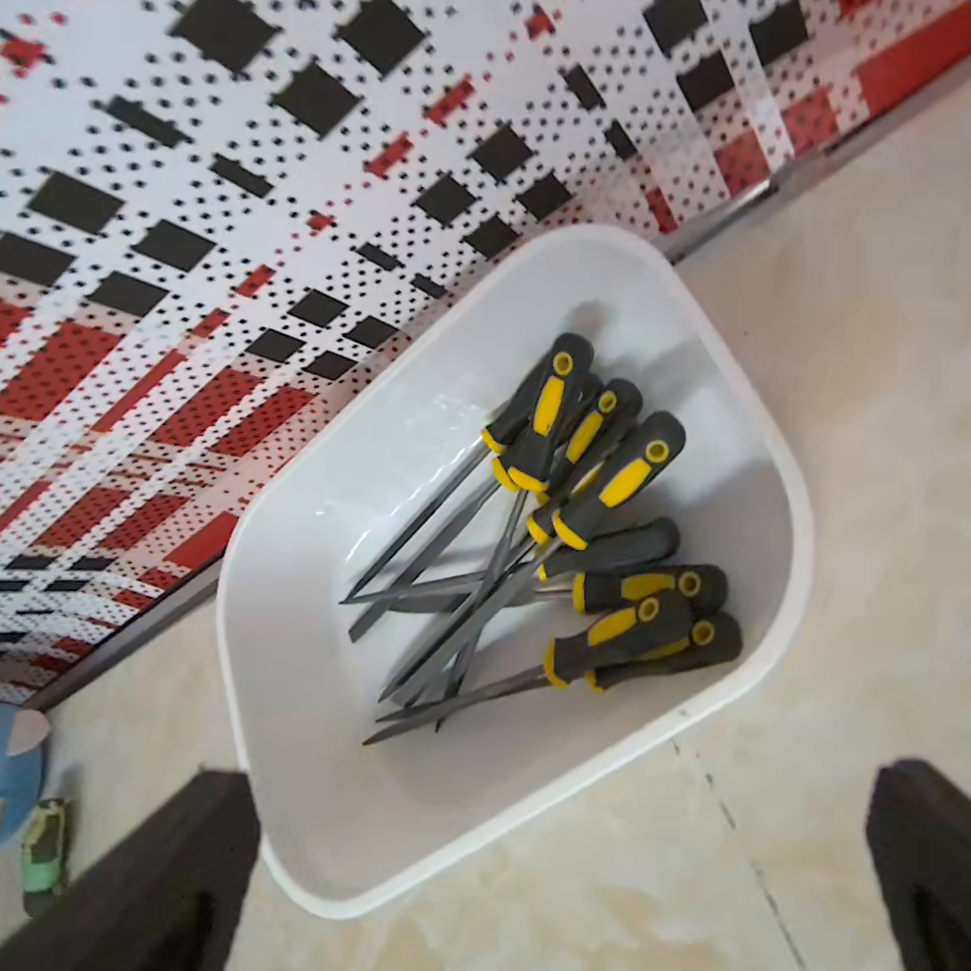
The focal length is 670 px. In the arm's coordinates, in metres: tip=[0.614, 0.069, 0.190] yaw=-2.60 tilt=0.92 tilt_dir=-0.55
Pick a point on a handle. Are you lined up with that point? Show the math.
Handle: at (657, 442)
Spot straight below the gripper: (805, 741)
Offset right in the image ≈ -0.037 m
Offset up in the image ≈ 0.098 m
Image right, in the arm's axes = (cos(yaw), sin(yaw)) = (cos(-2.60), sin(-2.60)) = (-0.857, -0.516)
Image up, in the arm's axes = (-sin(yaw), cos(yaw)) = (0.516, -0.857)
Move = offset right × image right + offset up × image up = -0.037 × (-0.857, -0.516) + 0.098 × (0.516, -0.857) = (0.082, -0.065) m
Target = tip + move = (0.614, 0.069) + (0.082, -0.065) = (0.696, 0.004) m
Length of the move = √(0.082² + (-0.065)²) = 0.105 m
Lined up (within 0.02 m)? 0.105 ≥ 0.02, so no
